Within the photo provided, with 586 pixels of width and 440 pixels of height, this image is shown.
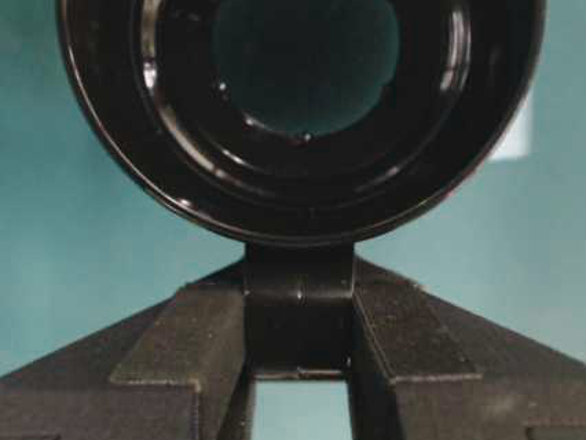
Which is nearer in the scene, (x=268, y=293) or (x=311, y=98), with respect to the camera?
(x=268, y=293)

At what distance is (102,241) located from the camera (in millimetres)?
227

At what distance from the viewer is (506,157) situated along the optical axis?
21.6 centimetres

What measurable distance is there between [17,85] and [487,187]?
0.121 metres

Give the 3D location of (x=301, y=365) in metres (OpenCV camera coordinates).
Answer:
(0.001, 0.023, 0.137)

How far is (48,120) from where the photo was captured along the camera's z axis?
22.4 centimetres

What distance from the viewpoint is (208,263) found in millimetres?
225

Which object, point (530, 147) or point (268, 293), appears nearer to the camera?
point (268, 293)

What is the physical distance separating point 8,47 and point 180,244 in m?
0.065

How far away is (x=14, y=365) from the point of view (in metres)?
0.233

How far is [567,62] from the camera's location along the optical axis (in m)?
0.212

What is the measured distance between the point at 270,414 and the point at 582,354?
0.082 m

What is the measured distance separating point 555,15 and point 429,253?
0.065 metres

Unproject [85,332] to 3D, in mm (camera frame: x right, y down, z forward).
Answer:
(-54, 29, 231)

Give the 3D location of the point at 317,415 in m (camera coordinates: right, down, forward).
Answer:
(0.006, 0.052, 0.229)

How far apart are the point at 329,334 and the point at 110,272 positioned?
0.107 m

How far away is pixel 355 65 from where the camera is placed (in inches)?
8.20

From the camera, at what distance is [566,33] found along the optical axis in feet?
0.691

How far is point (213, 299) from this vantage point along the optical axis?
0.120 metres

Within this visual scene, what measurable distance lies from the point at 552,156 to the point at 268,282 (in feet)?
0.358
